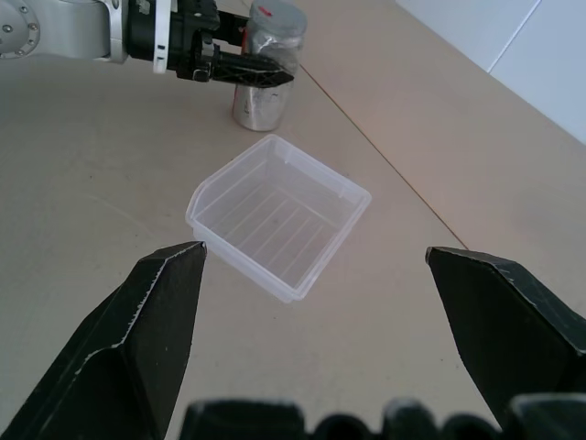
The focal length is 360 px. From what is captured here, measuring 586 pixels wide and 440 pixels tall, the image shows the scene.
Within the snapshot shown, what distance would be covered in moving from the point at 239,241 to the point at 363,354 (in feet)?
0.43

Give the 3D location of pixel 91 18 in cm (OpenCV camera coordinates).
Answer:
(-13.8, -14.1, 25.0)

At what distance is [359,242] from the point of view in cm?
33.1

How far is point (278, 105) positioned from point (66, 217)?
222 millimetres

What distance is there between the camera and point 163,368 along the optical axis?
7.1 cm

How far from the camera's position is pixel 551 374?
2.42 inches

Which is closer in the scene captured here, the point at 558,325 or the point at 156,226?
the point at 558,325

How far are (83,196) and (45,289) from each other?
0.09 meters

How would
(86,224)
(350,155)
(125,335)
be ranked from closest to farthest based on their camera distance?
1. (125,335)
2. (86,224)
3. (350,155)

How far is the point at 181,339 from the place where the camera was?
8.3cm

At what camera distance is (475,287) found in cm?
8.1

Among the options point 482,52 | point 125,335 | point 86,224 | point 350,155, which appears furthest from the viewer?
point 482,52

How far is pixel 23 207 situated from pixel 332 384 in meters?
0.27

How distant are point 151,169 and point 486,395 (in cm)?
31.7

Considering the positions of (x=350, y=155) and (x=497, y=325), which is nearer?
(x=497, y=325)

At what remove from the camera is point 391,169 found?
41.7 centimetres

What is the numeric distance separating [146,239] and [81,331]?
0.23m

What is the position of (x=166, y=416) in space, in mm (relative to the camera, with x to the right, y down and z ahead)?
(-25, 40, 72)

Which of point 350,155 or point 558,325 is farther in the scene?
point 350,155

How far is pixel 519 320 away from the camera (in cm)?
6.7

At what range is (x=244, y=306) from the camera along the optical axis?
26.5 centimetres

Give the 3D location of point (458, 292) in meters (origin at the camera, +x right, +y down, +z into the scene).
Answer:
(0.042, 0.018, 0.088)

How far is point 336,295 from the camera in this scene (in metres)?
0.29
